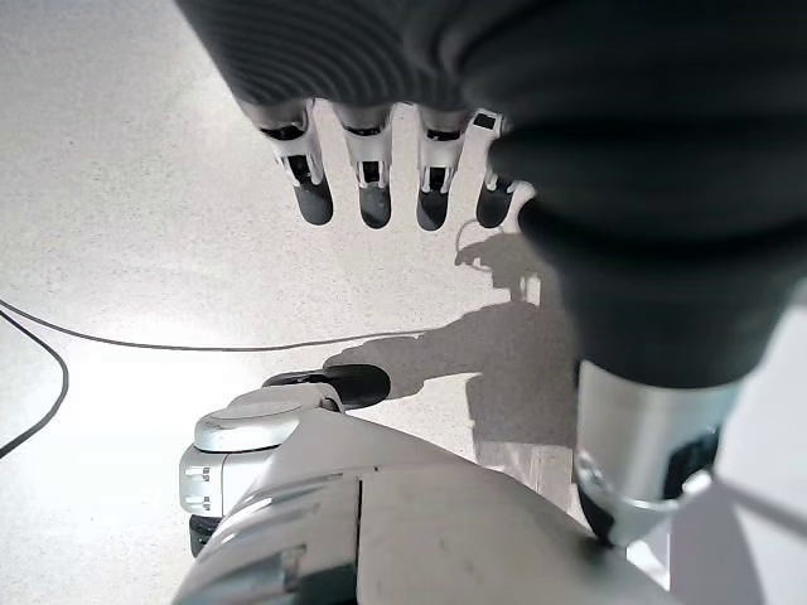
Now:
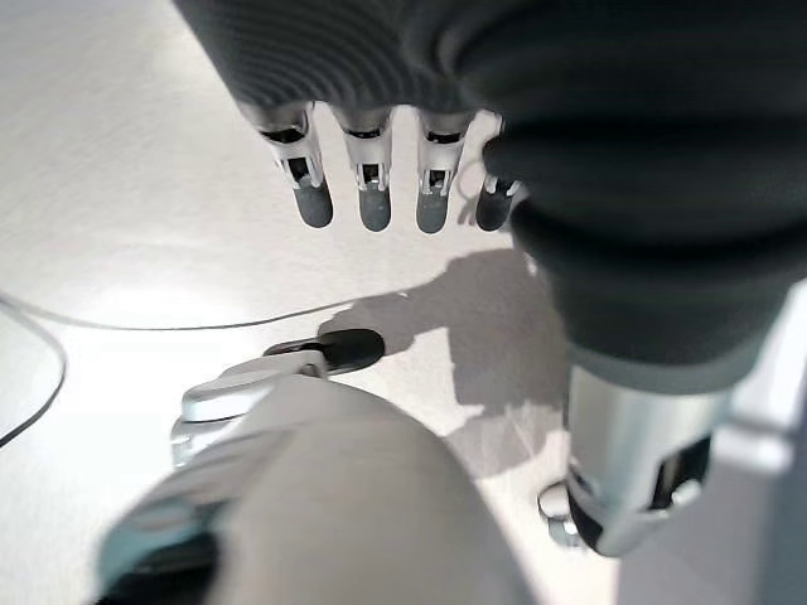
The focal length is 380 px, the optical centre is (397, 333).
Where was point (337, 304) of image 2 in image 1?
[345, 339]
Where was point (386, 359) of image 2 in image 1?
[392, 398]
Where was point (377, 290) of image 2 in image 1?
[385, 325]
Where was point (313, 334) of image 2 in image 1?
[318, 366]
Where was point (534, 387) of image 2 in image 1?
[542, 435]
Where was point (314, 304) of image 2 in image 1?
[321, 337]
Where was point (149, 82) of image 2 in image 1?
[177, 118]
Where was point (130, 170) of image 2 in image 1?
[150, 198]
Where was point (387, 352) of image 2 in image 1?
[393, 390]
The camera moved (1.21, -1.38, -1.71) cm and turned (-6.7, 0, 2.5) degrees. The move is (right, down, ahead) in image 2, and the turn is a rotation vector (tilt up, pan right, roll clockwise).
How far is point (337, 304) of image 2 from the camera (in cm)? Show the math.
In image 1: (345, 339)
Lens distortion: small
With the camera's turn undone = (345, 339) rotated by (6.7, 0, -2.5) degrees = (344, 297)
Disparity in x = 344 − 337 = 7 px, too small to triangulate
Depth by eye ≈ 66.5 cm
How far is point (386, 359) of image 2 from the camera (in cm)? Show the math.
In image 1: (392, 398)
Lens distortion: small
With the camera's turn undone = (392, 398) rotated by (6.7, 0, -2.5) degrees = (394, 353)
Disparity in x = 394 − 386 = 8 px, too small to triangulate
Depth by eye ≈ 70.0 cm
